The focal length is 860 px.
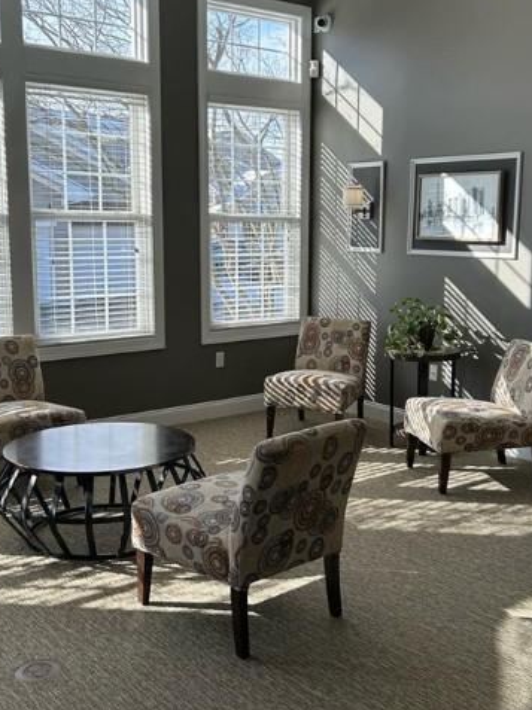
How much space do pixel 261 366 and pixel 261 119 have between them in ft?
6.25

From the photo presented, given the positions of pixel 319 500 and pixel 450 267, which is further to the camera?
pixel 450 267

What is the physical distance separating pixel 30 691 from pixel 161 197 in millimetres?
3880

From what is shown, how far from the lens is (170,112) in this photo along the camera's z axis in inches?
236

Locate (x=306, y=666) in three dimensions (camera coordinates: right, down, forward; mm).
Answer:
(140, 1076, 2973)

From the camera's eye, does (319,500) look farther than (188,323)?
No

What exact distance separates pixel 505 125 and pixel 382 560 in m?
2.98

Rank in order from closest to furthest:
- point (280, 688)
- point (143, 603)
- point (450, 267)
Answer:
point (280, 688)
point (143, 603)
point (450, 267)

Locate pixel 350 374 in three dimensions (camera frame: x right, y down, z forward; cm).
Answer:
(59, 13, 594)

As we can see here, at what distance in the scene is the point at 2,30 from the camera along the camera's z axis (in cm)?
523

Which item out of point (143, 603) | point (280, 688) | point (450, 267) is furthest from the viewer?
point (450, 267)

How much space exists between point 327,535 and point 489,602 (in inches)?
31.4

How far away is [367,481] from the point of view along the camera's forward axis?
16.4 ft

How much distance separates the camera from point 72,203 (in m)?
5.66

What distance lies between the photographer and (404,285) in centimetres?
617

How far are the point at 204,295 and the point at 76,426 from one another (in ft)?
7.06

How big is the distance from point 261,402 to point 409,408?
1831mm

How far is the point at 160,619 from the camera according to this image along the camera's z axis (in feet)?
10.8

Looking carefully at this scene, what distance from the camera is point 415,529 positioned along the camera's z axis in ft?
14.0

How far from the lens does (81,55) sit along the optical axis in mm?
5538

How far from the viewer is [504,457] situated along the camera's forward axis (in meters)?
5.26

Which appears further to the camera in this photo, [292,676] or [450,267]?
[450,267]

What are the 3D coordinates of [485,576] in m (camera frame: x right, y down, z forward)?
(0.95, 0.96, 3.69)
